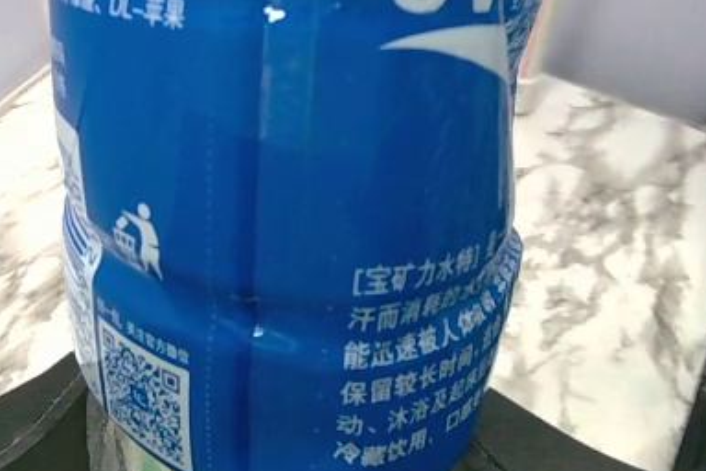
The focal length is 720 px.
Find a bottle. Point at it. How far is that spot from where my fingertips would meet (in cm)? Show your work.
Where the fingertips would meet: pixel (265, 334), depth ≈ 14.9 cm
Bottle: pixel (282, 68), depth ≈ 5.6 cm
Ahead = object depth - fingertip depth = 5.6 - 14.9 = -9.3 cm
Right of the fingertips ≈ 0.5 cm
Down from the fingertips ≈ -3.2 cm
Distance = √(ahead² + right² + down²) = √((-9.3)² + 0.5² + (-3.2)²) = 9.8 cm
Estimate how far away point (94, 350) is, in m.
0.077
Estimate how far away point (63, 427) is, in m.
0.093
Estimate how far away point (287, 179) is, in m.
0.059
